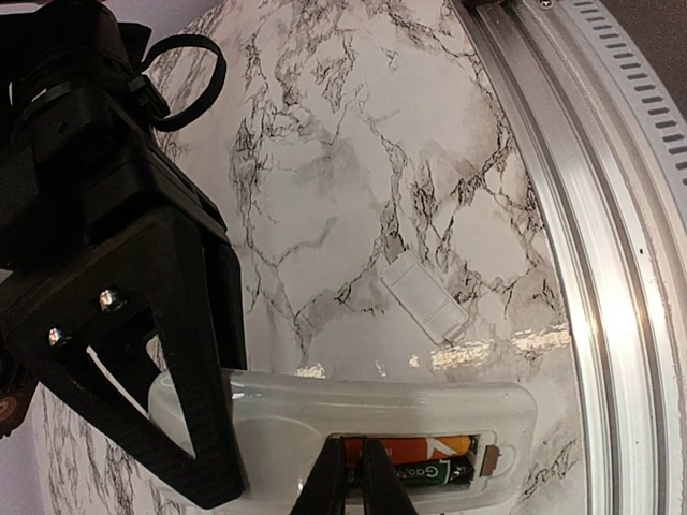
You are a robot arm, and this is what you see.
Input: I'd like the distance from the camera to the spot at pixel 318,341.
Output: Looking through the camera, the spot at pixel 318,341 is about 22.6 cm away.
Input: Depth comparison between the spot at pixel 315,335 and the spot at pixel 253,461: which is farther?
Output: Checking the spot at pixel 315,335 against the spot at pixel 253,461, the farther from the camera turns out to be the spot at pixel 315,335.
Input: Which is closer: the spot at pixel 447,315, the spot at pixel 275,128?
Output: Of the spot at pixel 447,315 and the spot at pixel 275,128, the camera is closer to the spot at pixel 447,315.
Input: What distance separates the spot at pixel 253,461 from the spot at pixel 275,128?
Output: The spot at pixel 253,461 and the spot at pixel 275,128 are 26.8 cm apart.
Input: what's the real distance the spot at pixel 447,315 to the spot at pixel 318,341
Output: The distance from the spot at pixel 447,315 to the spot at pixel 318,341 is 8.2 cm.
